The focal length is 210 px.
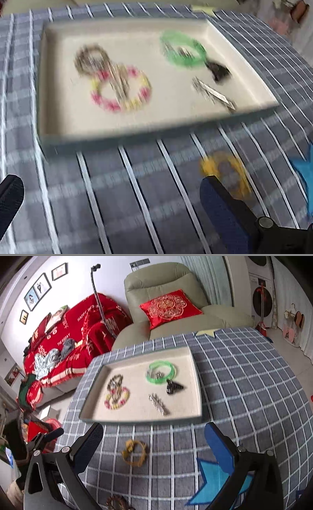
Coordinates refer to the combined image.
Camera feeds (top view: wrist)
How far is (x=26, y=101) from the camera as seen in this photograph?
0.206 meters

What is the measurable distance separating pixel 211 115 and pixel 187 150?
6.1 centimetres

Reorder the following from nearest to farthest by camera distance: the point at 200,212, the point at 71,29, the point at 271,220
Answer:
1. the point at 271,220
2. the point at 200,212
3. the point at 71,29

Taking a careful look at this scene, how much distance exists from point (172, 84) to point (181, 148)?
0.295 ft

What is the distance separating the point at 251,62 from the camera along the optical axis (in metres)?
0.300

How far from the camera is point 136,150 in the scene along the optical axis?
203mm

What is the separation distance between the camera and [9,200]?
0.251 ft

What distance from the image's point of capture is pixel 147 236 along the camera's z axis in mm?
158

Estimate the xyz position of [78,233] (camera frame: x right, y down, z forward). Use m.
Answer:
(-0.057, 0.086, 0.146)

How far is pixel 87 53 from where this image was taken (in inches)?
10.34

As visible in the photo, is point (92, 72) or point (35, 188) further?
point (92, 72)

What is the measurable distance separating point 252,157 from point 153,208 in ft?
0.432

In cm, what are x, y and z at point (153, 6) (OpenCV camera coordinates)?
(0.3, -26.9, 42.6)

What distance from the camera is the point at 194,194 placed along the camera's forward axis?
0.190 metres

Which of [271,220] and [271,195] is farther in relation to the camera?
[271,195]

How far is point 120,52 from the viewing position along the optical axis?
284mm

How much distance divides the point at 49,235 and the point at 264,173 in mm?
226

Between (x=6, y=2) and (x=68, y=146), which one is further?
(x=6, y=2)

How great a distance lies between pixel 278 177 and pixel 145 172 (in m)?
0.162

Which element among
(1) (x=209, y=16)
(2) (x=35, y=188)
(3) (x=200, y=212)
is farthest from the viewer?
(1) (x=209, y=16)

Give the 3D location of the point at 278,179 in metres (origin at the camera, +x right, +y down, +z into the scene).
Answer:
(0.148, 0.062, 0.220)

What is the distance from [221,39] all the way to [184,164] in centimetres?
24.5

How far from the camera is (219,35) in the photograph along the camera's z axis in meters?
0.341
